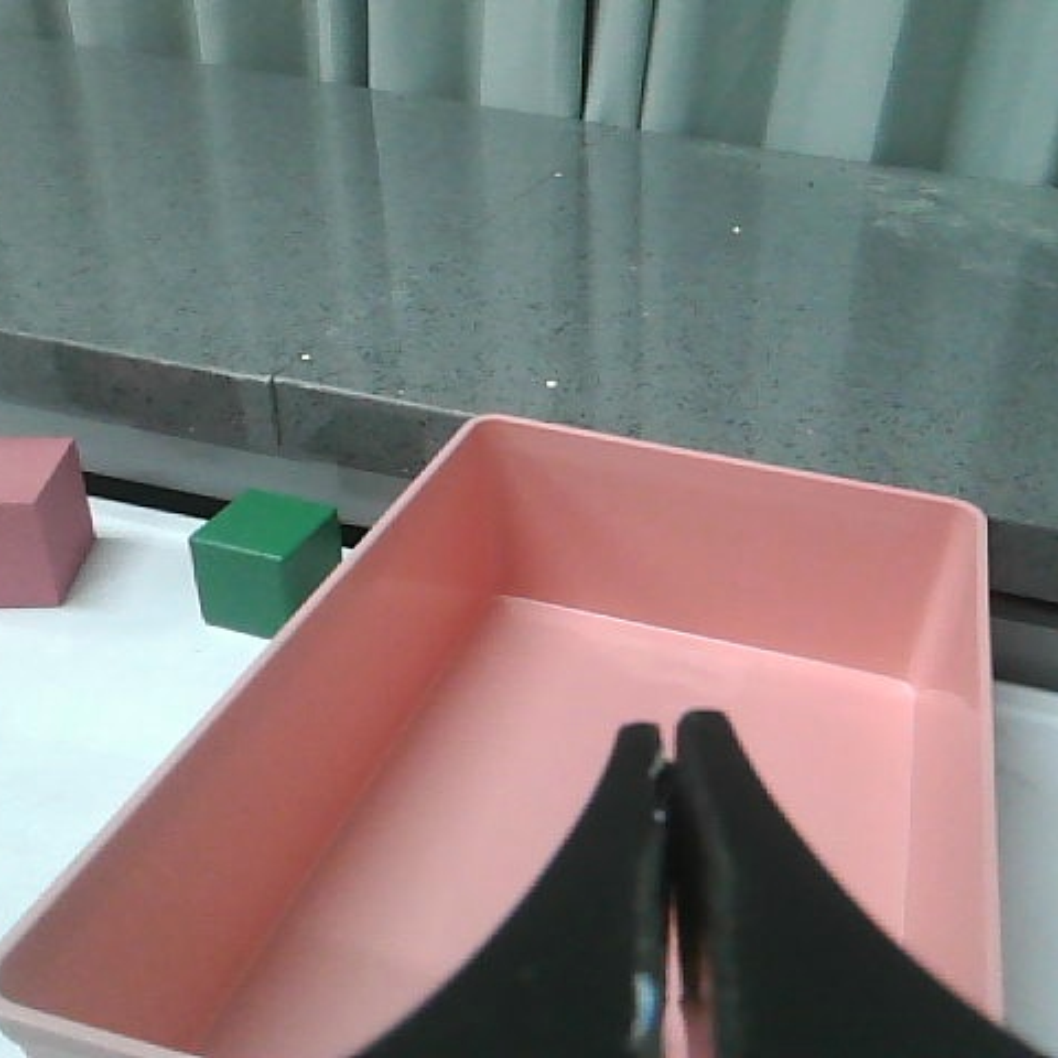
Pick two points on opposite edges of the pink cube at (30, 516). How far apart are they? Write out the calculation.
Real size ≈ 8.0 cm
Edges: (30, 439), (30, 605)
Apparent size = 605 − 439 = 166 px
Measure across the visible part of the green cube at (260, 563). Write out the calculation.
Real size ≈ 6.7 cm
Edges: (243, 632), (278, 495)
Apparent size = √((278 − 243)² + (632 − 495)²) = 141 px
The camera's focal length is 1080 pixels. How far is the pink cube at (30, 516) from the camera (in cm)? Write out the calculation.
Distance from the camera = focal length × real size ÷ apparent size = 1080 × 8.0 ÷ 166 = 52.0 cm
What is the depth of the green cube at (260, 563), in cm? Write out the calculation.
Distance from the camera = focal length × real size ÷ apparent size = 1080 × 6.7 ÷ 141 = 51.3 cm
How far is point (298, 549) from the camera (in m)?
0.50
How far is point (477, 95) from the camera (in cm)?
114.2
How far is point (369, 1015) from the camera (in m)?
0.35
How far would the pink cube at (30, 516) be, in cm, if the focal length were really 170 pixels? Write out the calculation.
Distance from the camera = focal length × real size ÷ apparent size = 170 × 8.0 ÷ 166 = 8.2 cm
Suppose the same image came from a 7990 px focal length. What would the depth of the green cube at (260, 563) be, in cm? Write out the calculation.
Distance from the camera = focal length × real size ÷ apparent size = 7990 × 6.7 ÷ 141 = 379.7 cm
